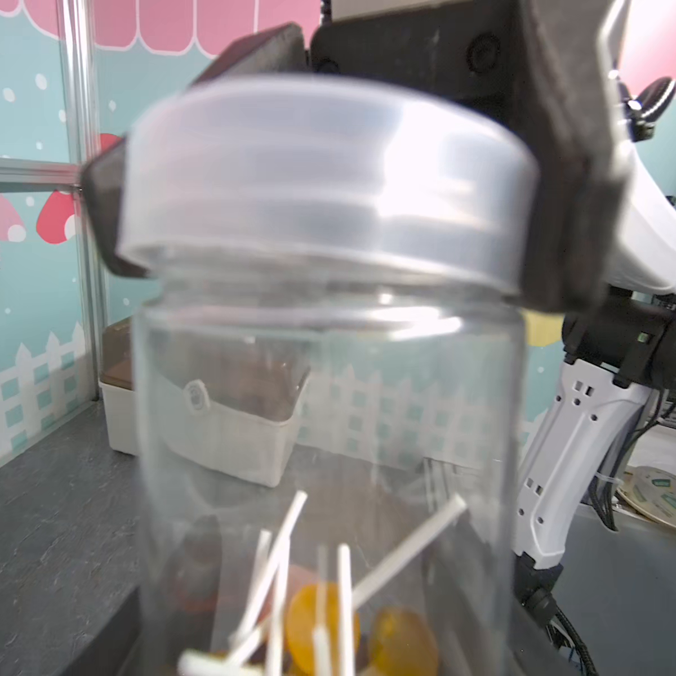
Are the gripper fingertips closer than 4 cm to the jar?
Answer: No.
